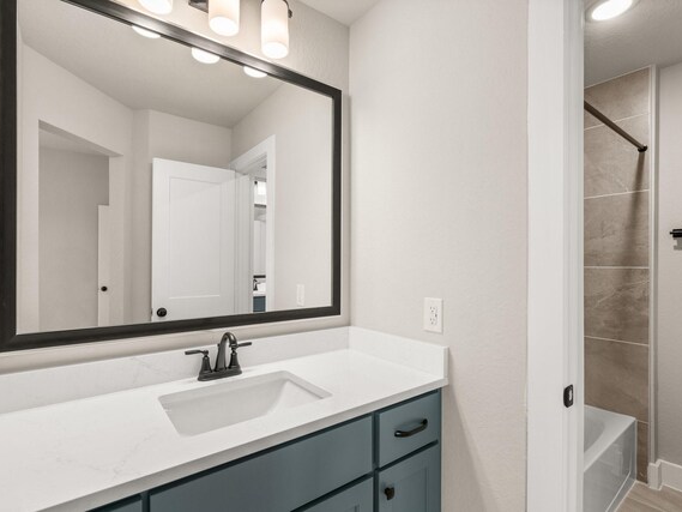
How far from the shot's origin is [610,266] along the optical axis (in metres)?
2.26

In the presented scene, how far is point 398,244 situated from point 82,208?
109 cm

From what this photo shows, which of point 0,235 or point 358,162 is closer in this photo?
point 0,235

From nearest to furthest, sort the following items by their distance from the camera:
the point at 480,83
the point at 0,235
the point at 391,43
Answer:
the point at 0,235
the point at 480,83
the point at 391,43

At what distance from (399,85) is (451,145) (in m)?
0.38

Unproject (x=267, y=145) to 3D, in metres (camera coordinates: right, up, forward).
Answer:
(-0.31, 0.47, 1.46)

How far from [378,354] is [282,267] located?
0.54m

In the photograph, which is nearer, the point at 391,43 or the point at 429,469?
the point at 429,469

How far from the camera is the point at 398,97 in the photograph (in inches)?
55.8

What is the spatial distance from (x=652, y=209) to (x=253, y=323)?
2334 mm

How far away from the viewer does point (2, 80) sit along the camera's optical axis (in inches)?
35.0

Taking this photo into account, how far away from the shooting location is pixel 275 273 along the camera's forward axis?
1.47m

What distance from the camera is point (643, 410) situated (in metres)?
2.12

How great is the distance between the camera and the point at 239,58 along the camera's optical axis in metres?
1.34

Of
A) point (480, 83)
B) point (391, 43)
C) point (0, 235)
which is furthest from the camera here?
point (391, 43)

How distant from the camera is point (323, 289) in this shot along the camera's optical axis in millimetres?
1573

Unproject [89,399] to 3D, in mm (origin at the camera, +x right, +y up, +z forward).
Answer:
(-732, -417, 980)

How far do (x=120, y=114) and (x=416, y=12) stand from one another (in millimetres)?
1143

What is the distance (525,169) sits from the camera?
1047 mm

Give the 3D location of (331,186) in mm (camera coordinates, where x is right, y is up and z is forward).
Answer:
(-47, 321, 1607)

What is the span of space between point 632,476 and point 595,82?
7.84ft

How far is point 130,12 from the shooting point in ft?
3.59

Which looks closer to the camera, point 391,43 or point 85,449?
point 85,449
